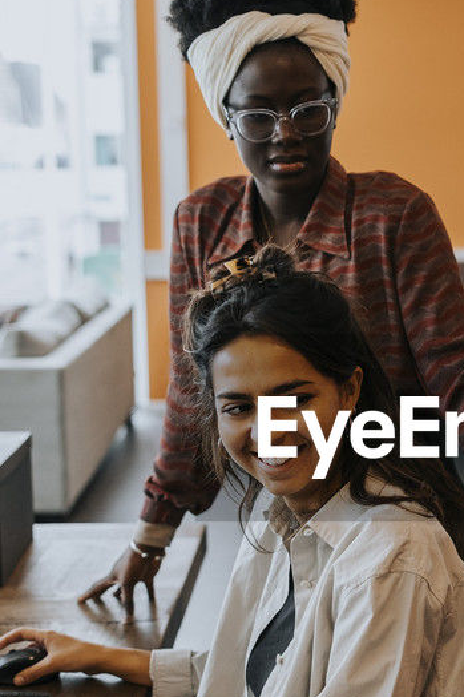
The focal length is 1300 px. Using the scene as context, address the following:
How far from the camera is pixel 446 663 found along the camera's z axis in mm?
1336

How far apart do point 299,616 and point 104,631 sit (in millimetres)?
534

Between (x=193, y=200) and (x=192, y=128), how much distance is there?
523cm

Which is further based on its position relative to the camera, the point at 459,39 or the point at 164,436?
the point at 459,39

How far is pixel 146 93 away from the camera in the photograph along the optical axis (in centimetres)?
719

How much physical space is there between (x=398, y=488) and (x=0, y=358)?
4.07 metres

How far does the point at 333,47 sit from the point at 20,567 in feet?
3.35

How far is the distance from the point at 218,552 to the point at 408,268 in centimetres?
308

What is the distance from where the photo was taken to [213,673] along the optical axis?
1.67 meters

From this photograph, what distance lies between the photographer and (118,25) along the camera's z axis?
23.8 feet

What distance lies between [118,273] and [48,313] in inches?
63.6

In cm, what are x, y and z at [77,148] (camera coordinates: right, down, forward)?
(-88, -114, 771)

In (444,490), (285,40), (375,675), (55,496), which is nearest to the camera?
(375,675)

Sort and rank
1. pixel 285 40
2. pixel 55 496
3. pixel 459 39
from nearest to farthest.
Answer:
1. pixel 285 40
2. pixel 55 496
3. pixel 459 39

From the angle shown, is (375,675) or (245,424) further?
(245,424)

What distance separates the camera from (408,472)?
1503mm

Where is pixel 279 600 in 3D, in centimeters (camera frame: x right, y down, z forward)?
(6, 31, 161)

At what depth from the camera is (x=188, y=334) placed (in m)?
1.75

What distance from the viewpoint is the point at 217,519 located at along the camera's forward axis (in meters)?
5.31

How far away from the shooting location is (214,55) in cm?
195

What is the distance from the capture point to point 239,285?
1598mm

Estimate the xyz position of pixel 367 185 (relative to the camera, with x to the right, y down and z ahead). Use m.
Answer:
(0.21, -0.25, 2.03)
